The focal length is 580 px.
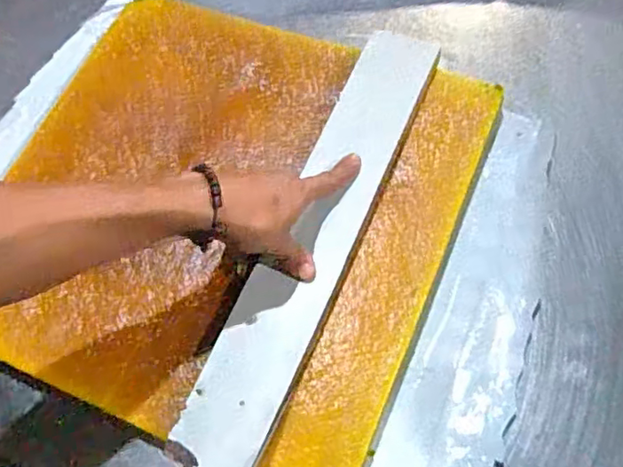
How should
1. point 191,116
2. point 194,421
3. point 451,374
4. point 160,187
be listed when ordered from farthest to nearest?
1. point 191,116
2. point 451,374
3. point 194,421
4. point 160,187

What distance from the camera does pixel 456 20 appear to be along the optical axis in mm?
662

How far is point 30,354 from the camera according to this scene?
0.511 m

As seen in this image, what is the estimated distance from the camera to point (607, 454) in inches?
18.55

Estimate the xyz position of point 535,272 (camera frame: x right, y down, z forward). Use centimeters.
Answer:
(20.8, 3.6, 54.0)

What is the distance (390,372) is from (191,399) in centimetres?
16.4

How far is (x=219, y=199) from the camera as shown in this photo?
407 millimetres

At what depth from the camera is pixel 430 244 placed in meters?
0.524

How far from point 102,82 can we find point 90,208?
33.6 centimetres

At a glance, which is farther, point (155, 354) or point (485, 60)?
point (485, 60)

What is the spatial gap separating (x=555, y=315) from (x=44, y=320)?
460 mm

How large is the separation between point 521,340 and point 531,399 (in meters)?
0.051

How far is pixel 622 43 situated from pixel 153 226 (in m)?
0.581

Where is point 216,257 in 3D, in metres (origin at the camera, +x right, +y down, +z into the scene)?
(-0.087, 0.022, 0.530)

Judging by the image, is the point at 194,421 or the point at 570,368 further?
the point at 570,368

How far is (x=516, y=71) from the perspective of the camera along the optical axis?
631 mm

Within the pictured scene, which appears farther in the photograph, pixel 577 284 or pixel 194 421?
pixel 577 284

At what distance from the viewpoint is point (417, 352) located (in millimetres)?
509

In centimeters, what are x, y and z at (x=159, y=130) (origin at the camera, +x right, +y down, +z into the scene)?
(-15.8, -10.7, 60.7)

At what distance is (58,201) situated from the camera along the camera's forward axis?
1.187ft

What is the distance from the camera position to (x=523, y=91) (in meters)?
0.618

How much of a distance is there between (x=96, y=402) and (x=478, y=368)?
0.330 meters

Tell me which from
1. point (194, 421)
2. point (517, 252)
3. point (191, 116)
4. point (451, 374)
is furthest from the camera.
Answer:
point (191, 116)
